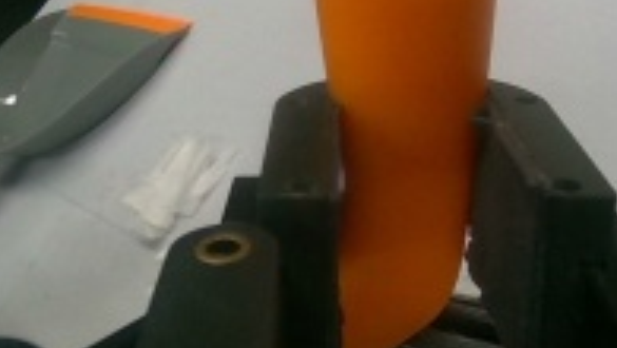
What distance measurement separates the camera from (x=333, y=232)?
0.08 m

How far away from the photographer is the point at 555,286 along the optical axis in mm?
76

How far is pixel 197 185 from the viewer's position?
37.0 cm

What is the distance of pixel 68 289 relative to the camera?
39.4cm

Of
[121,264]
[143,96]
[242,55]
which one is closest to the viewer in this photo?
[121,264]

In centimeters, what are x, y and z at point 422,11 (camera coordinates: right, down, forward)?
(1.4, -2.0, 8.3)

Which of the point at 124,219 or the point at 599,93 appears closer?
the point at 599,93

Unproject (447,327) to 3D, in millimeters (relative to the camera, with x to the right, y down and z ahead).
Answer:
(50, 54, 251)

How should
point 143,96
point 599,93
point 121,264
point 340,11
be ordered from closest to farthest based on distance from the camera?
point 340,11 → point 599,93 → point 121,264 → point 143,96

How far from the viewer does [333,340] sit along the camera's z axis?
8.1 cm

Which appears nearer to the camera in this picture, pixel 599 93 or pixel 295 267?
pixel 295 267

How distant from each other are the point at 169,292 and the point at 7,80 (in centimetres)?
54.7

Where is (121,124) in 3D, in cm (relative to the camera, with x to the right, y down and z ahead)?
(-12.0, -3.3, 45.0)

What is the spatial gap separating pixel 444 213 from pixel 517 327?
0.071 ft

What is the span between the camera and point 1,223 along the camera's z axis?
0.47 m

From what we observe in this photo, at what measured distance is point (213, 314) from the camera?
2.49 inches

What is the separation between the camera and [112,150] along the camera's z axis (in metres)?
0.44

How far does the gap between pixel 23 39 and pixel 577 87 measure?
18.19 inches

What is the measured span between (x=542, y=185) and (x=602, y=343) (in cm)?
1.8

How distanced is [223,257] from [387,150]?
0.03 metres

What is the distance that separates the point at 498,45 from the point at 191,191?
6.94 inches

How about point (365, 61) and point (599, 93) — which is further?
point (599, 93)

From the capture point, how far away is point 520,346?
81 millimetres
